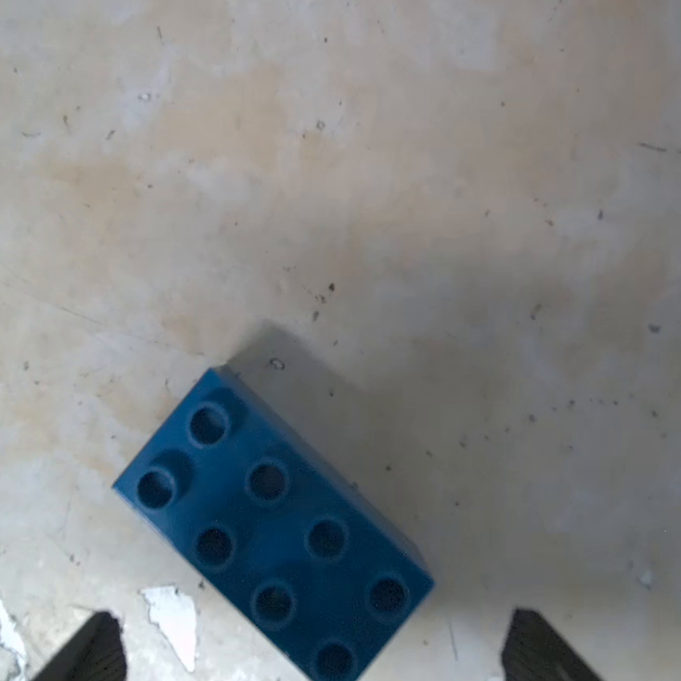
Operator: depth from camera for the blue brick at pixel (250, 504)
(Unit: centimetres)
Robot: 11.2 centimetres.
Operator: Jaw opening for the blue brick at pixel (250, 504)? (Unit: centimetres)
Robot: 3.3 centimetres.
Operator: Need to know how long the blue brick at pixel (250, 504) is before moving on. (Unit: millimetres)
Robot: 62 millimetres.
